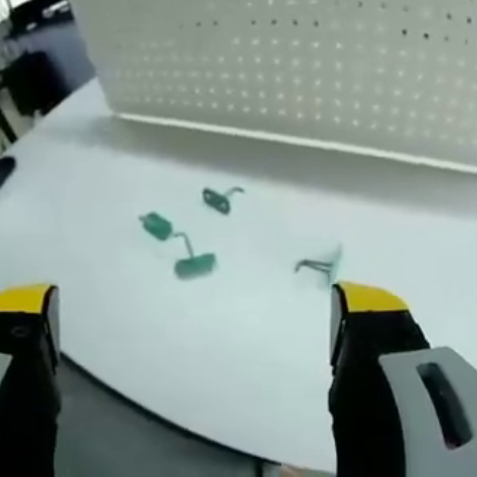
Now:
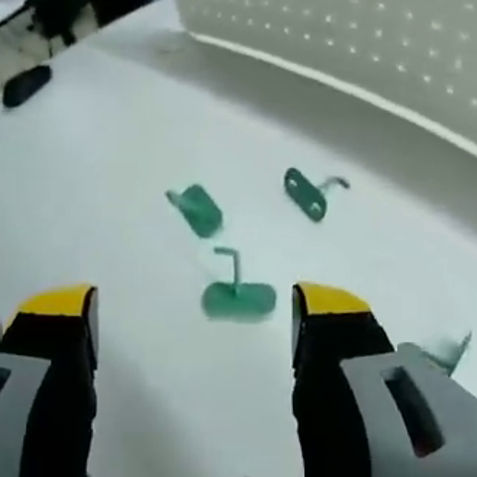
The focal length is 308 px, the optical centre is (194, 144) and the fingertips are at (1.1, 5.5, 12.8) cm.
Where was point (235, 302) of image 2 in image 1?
[194, 267]
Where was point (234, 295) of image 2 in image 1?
[192, 264]
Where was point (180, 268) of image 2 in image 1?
[154, 260]
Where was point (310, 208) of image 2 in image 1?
[220, 207]
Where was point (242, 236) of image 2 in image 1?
[186, 228]
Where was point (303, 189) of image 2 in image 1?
[215, 198]
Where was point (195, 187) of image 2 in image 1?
[152, 213]
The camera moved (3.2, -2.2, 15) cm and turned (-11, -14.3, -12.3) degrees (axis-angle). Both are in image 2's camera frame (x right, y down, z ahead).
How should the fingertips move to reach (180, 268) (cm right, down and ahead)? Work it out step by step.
Match in image 1: (154, 260)
Lens distortion: small
Without the rotation = (154, 260) rotated by (11, 14.3, 12.3) degrees = (215, 193)
Disparity in y = 193 − 268 = -75 px
Pixels from centre = 193 − 144 = 49 px
Depth = (focal length × move down − pixels from centre × move ahead) ÷ disparity = (308 × (-2.2) − 49 × 15) ÷ (-75) = (-677.6 − 735) ÷ (-75) = -1412.6 ÷ (-75) = 18.8 cm
Right of the camera ≈ -0.9 cm
Down from the camera ≈ 8.1 cm
Offset = (right, down, depth) − fingertips = (-0.9, 8.1, 18.8) − (1.1, 5.5, 12.8) = (-2.0, 2.6, 6.0) cm
Is that point where the fingertips would close? no
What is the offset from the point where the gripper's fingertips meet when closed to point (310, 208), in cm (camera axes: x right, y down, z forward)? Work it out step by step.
Match in image 1: (220, 207)
Lens distortion: small
Without the rotation = (220, 207) rotated by (11, 14.3, 12.3) degrees = (291, 161)
Disparity in y = 161 − 208 = -47 px
Pixels from centre = 161 − 144 = 17 px
Depth = (focal length × move down − pixels from centre × move ahead) ÷ disparity = (308 × (-2.2) − 17 × 15) ÷ (-47) = (-677.6 − 255) ÷ (-47) = -932.6 ÷ (-47) = 19.8 cm
Right of the camera ≈ 8.1 cm
Down from the camera ≈ 4.4 cm
Offset = (right, down, depth) − fingertips = (8.1, 4.4, 19.8) − (1.1, 5.5, 12.8) = (7.0, -1.1, 7.0) cm
Is that point where the fingertips would close? no
